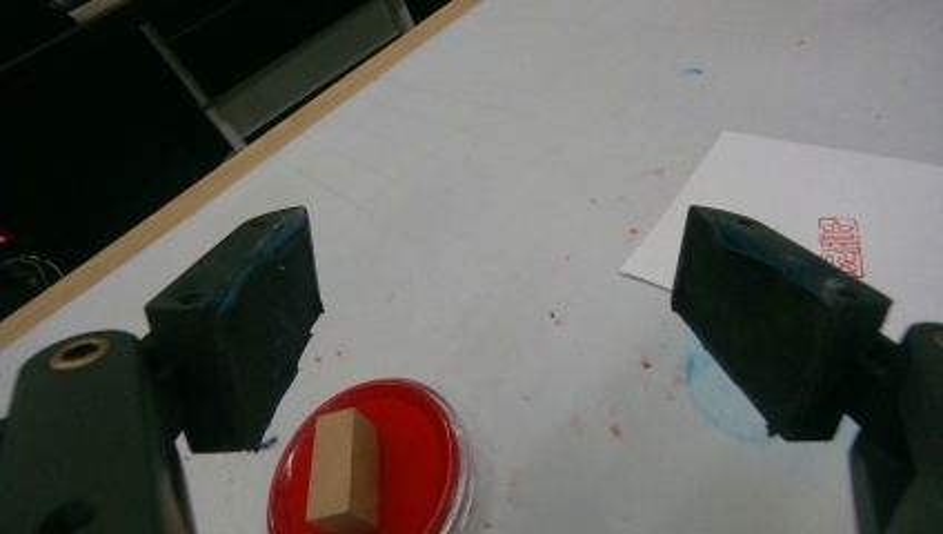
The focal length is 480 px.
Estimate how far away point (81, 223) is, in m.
1.465
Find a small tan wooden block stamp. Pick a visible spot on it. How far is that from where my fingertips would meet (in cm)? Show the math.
Where the fingertips would meet: at (493, 246), depth: about 10.8 cm
Small tan wooden block stamp: at (345, 468), depth: about 15.5 cm
Forward = object depth - fingertip depth = 15.5 - 10.8 = 4.7 cm
Right of the fingertips: about -4.5 cm
Down from the fingertips: about 6.9 cm
Total distance = sqrt(forward^2 + right^2 + down^2) = sqrt(4.7^2 + (-4.5)^2 + 6.9^2) = 9.5 cm
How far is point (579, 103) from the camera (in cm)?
31.8
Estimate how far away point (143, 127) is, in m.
1.437
